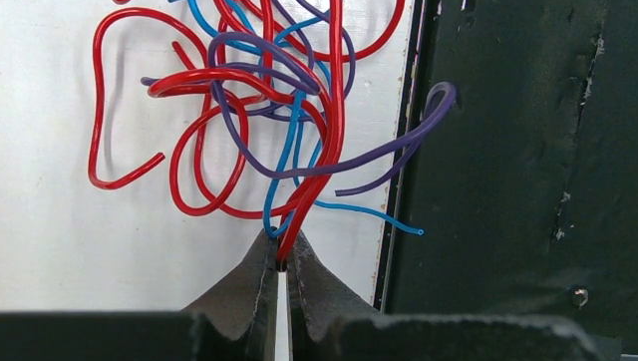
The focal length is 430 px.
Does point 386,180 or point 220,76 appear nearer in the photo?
point 220,76

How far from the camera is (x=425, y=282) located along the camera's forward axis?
188 millimetres

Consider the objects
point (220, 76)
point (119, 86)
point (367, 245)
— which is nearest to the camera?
point (220, 76)

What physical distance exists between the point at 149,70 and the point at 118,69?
0.01 meters

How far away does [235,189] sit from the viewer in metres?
0.17

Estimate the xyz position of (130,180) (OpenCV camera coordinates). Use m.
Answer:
(-0.075, 0.000, 0.168)

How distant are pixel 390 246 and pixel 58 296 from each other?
148 millimetres

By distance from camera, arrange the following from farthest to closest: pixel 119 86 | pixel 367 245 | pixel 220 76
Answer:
pixel 367 245
pixel 119 86
pixel 220 76

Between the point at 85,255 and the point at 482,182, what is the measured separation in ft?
0.56

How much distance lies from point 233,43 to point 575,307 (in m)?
0.18

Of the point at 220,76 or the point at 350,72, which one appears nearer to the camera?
the point at 220,76

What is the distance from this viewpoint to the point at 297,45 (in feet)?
0.52

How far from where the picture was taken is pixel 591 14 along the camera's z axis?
0.535 feet

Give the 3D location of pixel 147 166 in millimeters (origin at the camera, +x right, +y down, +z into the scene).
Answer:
(-68, -6, 167)

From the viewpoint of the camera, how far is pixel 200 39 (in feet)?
0.52

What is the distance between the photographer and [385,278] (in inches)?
7.36

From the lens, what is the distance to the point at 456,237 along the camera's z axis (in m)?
0.18

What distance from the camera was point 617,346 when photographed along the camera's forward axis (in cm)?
19.8

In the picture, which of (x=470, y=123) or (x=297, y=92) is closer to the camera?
(x=297, y=92)

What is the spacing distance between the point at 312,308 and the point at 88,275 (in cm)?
14.4

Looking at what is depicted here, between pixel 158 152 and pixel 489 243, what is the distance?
0.464 feet

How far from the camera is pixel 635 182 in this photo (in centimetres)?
18.0

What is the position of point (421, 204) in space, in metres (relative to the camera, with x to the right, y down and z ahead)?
(0.041, 0.010, 0.179)
